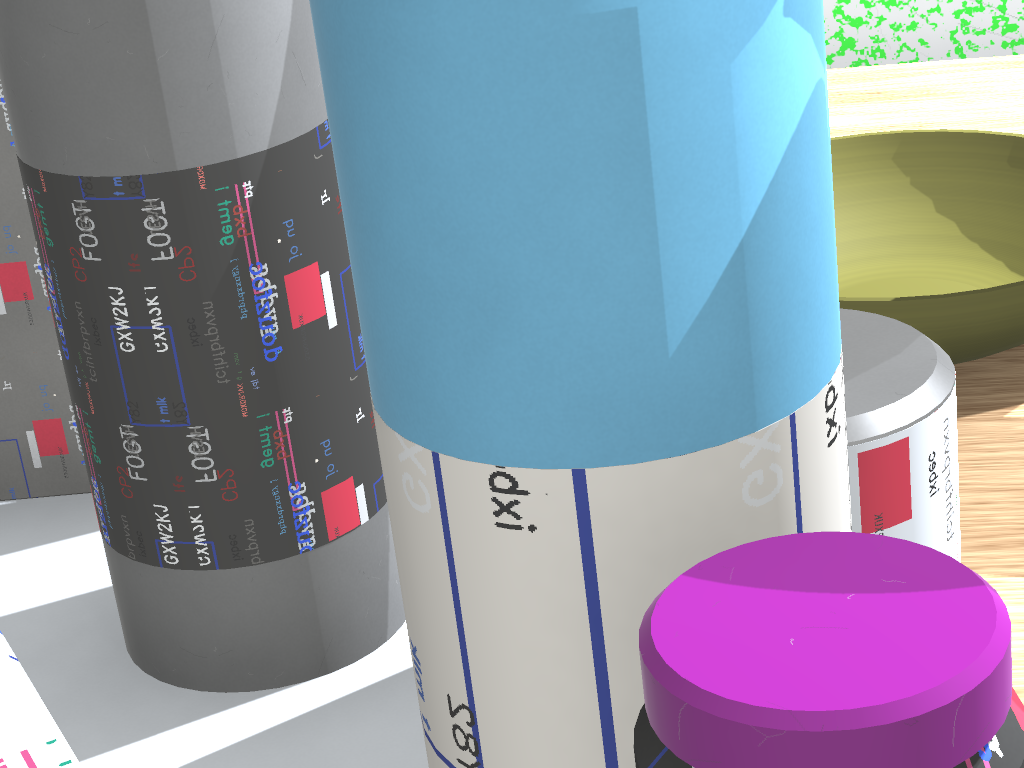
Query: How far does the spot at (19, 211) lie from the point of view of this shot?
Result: ~68 cm
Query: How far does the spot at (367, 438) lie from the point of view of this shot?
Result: ~59 cm
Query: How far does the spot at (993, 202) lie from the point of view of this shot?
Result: ~82 cm
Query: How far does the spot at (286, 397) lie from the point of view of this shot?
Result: ~56 cm
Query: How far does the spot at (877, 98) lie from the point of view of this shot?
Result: ~103 cm
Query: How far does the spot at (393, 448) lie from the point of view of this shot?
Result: ~38 cm
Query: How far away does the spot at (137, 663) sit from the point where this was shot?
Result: ~61 cm
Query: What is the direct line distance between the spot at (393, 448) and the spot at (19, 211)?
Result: ~34 cm
